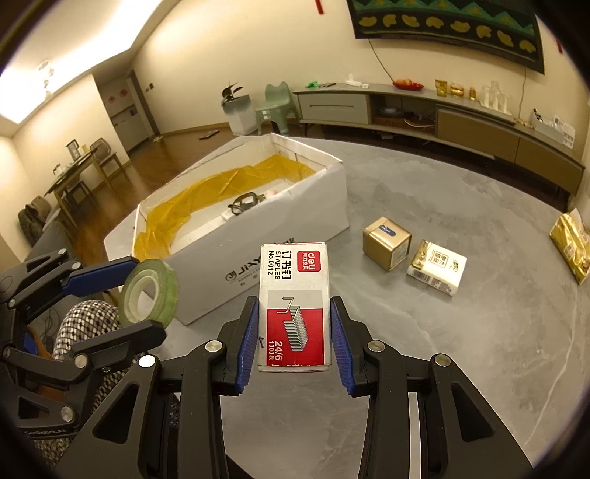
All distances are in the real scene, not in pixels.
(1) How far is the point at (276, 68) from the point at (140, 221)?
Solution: 2.251 m
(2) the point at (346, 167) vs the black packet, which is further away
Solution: The camera can't see the black packet from here.
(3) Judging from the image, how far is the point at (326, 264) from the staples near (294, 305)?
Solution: 0.028 m
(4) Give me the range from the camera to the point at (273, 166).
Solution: 0.476 m
